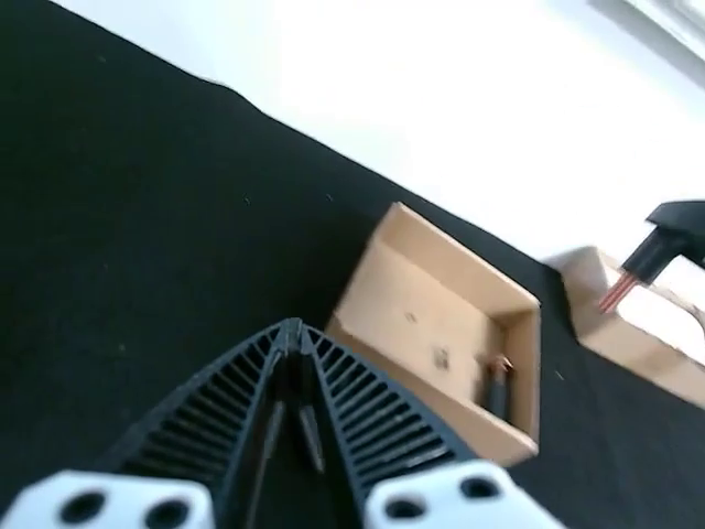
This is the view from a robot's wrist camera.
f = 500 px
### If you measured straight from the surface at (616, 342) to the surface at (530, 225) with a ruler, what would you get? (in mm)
Just about 149 mm.

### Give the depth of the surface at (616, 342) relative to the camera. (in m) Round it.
The camera is 0.47 m from the surface at (616, 342).

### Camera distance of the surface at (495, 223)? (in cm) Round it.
That's 56 cm.

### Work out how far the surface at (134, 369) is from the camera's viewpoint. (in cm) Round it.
26 cm from the camera.

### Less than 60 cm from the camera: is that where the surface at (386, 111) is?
Yes.

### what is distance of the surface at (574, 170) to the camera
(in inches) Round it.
It's roughly 20 in from the lens.

